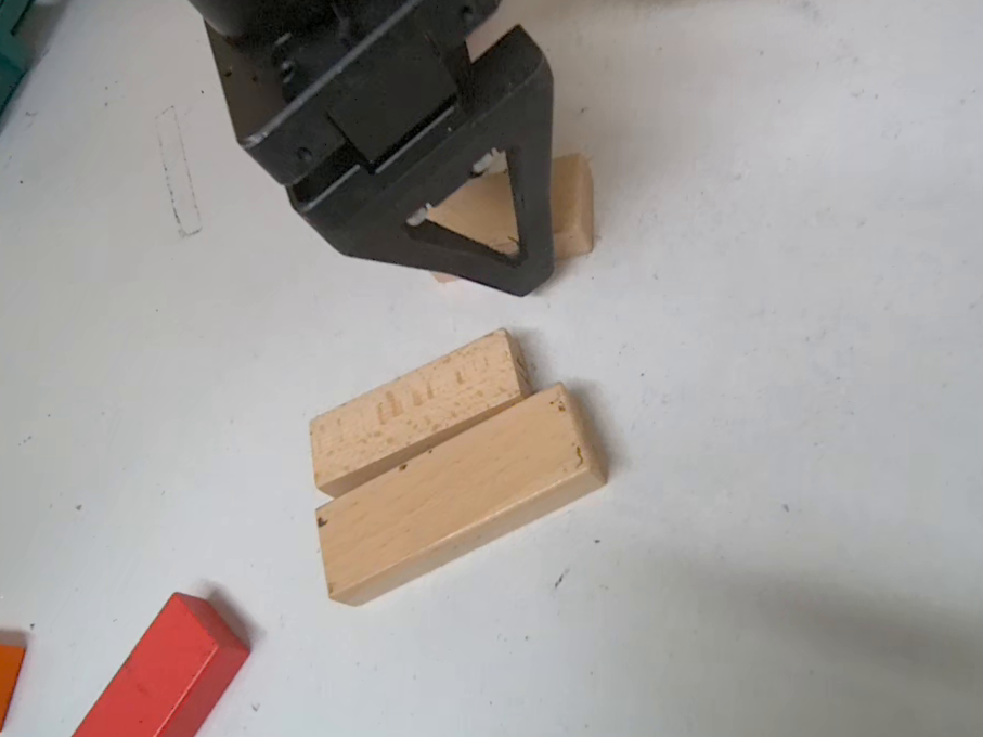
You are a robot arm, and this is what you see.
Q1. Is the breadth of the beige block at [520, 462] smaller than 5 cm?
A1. yes

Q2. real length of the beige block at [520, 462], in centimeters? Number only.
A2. 9.2

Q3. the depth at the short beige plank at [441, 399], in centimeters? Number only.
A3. 23.7

